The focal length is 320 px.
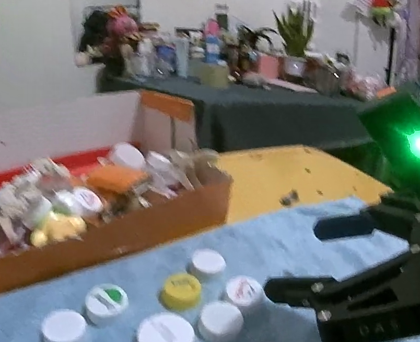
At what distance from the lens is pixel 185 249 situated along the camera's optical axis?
28.9cm

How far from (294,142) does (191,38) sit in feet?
2.125

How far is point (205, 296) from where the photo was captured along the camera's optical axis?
0.236 meters

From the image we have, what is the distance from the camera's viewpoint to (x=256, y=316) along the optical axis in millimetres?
222

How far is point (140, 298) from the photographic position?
8.87 inches

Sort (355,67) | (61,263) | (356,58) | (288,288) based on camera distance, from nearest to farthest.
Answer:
(288,288) → (61,263) → (355,67) → (356,58)

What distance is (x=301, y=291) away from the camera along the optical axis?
6.73 inches

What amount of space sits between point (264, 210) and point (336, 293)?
0.240 meters

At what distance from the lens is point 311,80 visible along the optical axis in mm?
1344

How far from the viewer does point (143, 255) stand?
272mm

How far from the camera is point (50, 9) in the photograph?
3.285 feet

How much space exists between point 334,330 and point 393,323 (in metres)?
0.030

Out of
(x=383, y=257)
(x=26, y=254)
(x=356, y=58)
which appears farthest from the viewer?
(x=356, y=58)

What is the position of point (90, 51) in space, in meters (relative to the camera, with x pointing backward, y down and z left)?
(-1.174, -0.503, 0.434)

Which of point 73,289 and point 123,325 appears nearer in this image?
point 123,325

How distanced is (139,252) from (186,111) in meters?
0.170

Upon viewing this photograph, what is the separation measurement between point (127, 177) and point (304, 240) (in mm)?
193

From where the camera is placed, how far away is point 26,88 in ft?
3.427

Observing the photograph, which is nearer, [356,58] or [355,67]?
[355,67]

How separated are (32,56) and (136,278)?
3.630 feet

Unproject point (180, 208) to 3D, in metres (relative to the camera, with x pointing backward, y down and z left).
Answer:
(-0.289, 0.034, 0.026)

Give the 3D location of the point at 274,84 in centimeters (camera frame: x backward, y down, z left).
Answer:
(-123.7, -34.9, -26.5)

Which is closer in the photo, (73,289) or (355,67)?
(73,289)
